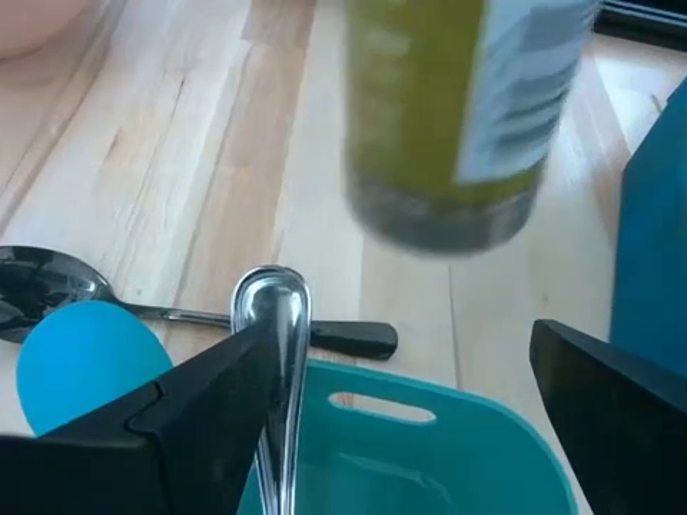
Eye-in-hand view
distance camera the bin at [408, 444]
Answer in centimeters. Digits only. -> 16.0
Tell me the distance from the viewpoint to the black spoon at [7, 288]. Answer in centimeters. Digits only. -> 17.3
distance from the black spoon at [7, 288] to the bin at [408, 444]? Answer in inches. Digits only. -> 6.1
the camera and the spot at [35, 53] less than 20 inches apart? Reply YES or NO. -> YES
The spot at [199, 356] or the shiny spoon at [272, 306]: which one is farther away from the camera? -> shiny spoon at [272, 306]
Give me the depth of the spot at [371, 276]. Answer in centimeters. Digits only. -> 22.0
